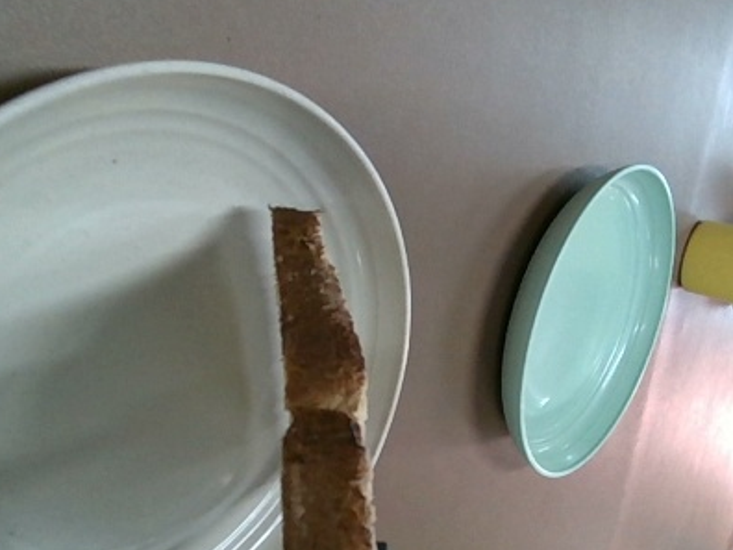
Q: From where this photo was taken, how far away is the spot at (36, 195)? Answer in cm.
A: Around 18.5 centimeters
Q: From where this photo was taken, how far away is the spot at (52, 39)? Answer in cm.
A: Around 18.7 centimeters
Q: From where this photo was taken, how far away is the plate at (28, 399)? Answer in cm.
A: Around 18.9 centimeters
